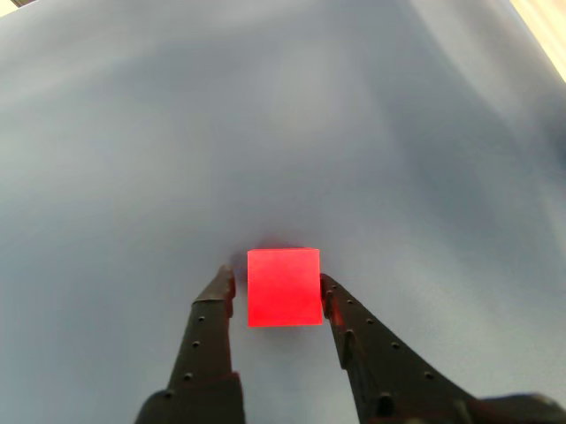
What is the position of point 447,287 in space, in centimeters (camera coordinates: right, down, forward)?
(11.9, 5.3, 15.1)

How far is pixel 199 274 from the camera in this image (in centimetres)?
14.7

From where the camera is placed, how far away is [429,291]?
150 millimetres

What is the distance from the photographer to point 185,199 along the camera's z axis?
0.504ft

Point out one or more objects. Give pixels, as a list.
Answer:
- small bright red cube (283, 287)

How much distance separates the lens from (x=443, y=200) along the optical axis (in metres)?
0.159

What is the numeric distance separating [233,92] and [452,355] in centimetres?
24.2

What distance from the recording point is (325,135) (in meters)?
0.163

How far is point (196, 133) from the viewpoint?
160 mm

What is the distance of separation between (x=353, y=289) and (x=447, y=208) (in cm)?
9.2

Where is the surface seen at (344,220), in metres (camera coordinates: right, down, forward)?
(0.048, 0.006, 0.155)

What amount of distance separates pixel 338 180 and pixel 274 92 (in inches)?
3.29

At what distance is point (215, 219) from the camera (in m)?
0.152

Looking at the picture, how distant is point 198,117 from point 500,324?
0.856ft

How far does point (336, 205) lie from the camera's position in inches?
6.15
